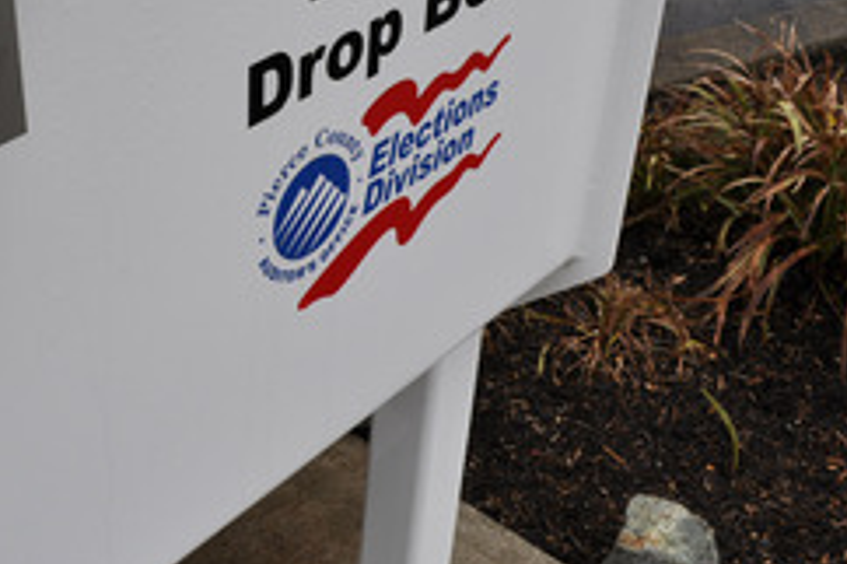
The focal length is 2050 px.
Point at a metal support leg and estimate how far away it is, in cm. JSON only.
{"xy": [414, 513], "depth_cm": 170.3}
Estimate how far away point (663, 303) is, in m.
2.369
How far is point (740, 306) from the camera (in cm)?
238.9
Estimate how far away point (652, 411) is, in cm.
224.4
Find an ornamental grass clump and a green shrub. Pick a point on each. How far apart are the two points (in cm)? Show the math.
Ornamental grass clump: pixel (621, 331), depth ≈ 231.2 cm
Green shrub: pixel (838, 211), depth ≈ 237.8 cm
Gap in the image plane ≈ 29.6 cm
Depth gap = 237.8 - 231.2 = 6.6 cm
Distance = sqrt(gap in the image plane^2 + depth gap^2) = sqrt(29.6^2 + 6.6^2) = 30.3 cm
